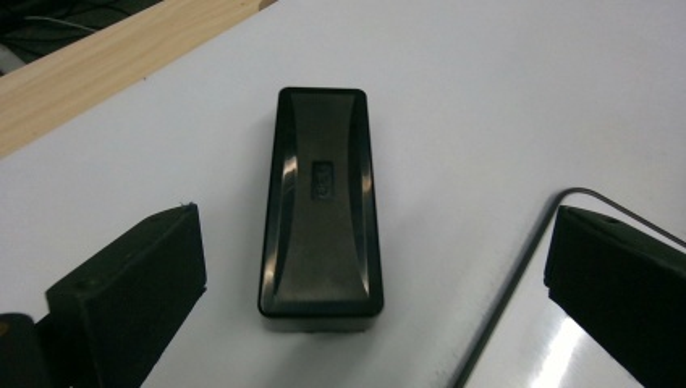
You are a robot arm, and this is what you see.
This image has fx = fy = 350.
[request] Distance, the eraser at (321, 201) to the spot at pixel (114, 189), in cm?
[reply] 11.8
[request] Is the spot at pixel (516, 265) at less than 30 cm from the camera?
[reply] yep
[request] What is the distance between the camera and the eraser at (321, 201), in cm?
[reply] 16.2
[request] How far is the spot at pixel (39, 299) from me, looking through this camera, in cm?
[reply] 15.9
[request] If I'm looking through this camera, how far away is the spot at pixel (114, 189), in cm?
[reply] 19.0
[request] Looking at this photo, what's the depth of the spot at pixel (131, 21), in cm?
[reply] 28.9
